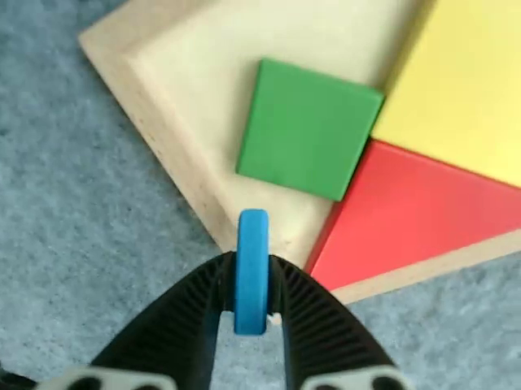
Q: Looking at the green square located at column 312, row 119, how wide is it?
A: around 3.4 cm
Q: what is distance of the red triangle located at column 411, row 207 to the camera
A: around 11.7 cm
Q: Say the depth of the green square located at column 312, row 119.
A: around 10.4 cm
